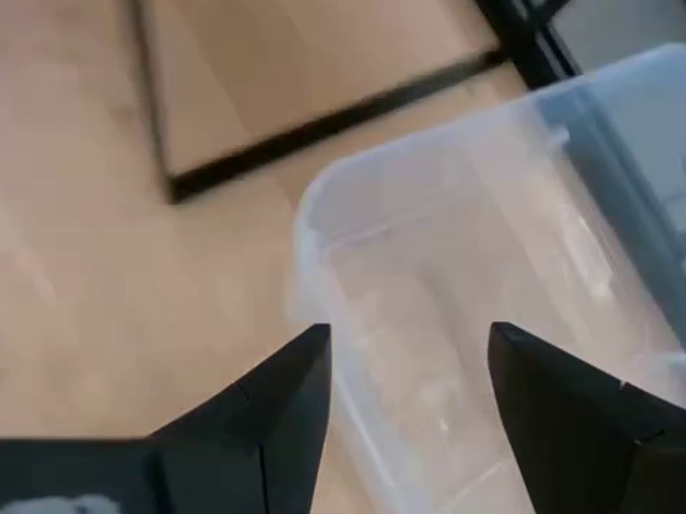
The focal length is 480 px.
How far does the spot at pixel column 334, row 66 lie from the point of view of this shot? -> Roughly 0.232 m from the viewpoint.
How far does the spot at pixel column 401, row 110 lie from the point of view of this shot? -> Roughly 0.237 m from the viewpoint.
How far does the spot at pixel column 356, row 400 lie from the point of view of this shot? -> Roughly 0.195 m from the viewpoint.
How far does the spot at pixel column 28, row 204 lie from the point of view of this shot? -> Roughly 0.178 m from the viewpoint.
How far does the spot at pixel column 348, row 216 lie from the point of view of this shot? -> Roughly 0.212 m from the viewpoint.
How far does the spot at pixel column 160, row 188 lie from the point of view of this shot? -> Roughly 0.194 m from the viewpoint.
